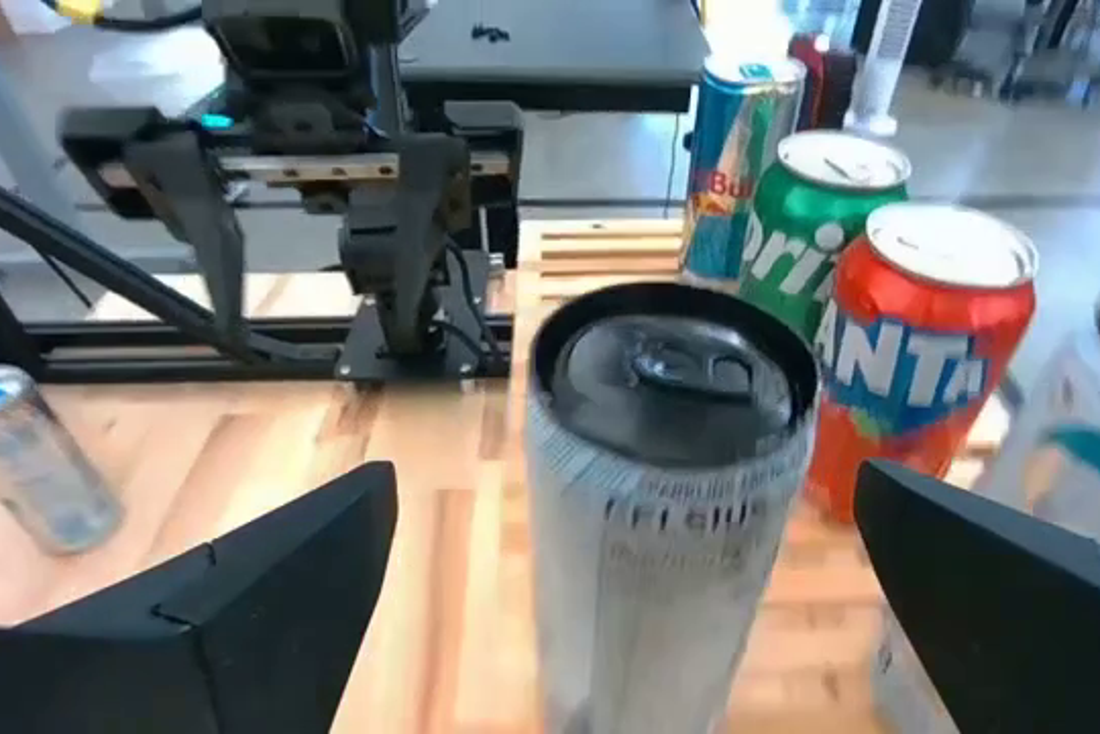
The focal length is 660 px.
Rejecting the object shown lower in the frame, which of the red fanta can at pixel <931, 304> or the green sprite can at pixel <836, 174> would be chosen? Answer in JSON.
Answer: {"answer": "the green sprite can"}
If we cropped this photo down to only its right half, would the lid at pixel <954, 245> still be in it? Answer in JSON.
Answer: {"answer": "yes"}
